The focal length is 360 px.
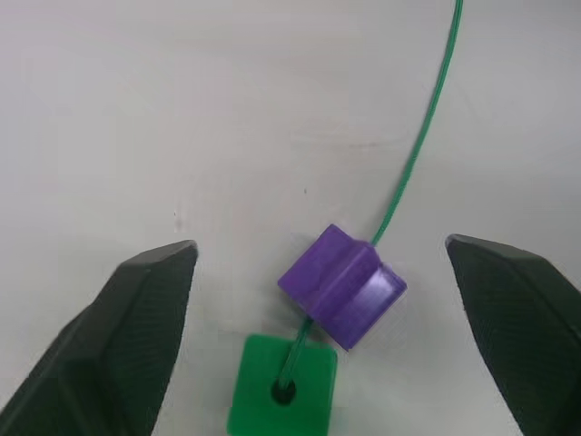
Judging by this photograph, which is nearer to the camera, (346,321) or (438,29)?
(346,321)

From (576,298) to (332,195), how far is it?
0.291 ft

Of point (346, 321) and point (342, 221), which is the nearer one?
point (346, 321)

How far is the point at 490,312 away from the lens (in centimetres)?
7.9

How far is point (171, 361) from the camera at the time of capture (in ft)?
0.27

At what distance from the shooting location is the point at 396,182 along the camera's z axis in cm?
14.1

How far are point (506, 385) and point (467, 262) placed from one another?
0.03 m

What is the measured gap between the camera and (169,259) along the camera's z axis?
8.1 cm

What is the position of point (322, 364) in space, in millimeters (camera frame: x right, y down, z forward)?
(9, 41, 99)

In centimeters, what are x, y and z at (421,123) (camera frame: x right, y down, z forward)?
(5.5, -3.9, 15.0)

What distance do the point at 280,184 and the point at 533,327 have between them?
100 millimetres

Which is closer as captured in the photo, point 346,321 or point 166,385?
point 166,385

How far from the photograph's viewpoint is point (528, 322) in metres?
0.07

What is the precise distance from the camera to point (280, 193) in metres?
0.14

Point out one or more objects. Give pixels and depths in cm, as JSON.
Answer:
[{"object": "green block", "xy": [282, 384], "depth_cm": 9.7}, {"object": "purple block", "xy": [344, 284], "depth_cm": 10.5}]

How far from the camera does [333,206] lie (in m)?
0.14

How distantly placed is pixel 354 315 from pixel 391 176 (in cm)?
6.2

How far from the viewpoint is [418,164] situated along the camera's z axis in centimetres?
14.4
